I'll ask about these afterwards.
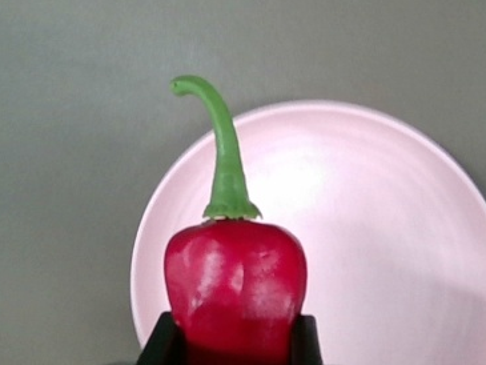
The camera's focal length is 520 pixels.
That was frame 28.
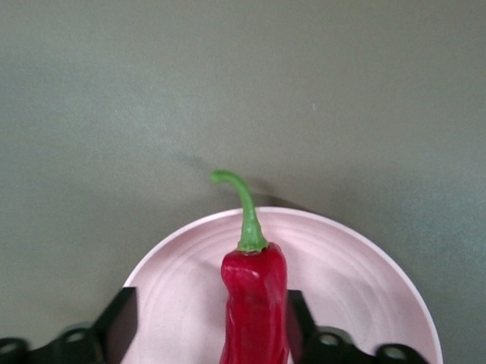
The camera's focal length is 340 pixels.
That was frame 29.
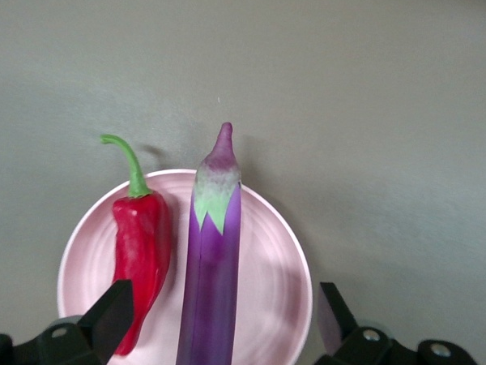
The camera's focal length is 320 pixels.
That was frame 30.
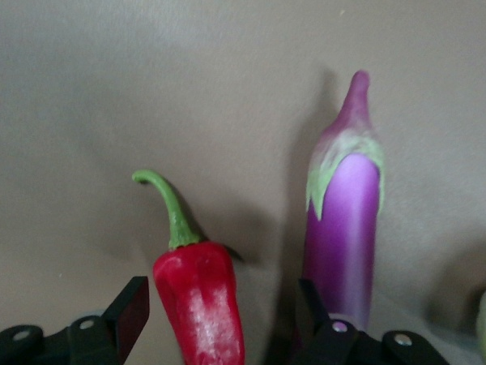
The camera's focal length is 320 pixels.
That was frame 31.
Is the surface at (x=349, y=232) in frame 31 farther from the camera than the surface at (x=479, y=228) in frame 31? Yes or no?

no

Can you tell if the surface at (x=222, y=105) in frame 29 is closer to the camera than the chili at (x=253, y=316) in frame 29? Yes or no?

no

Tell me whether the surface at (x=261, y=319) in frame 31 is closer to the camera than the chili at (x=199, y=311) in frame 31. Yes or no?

no

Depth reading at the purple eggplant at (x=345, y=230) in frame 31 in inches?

Estimated at 5.6 inches.

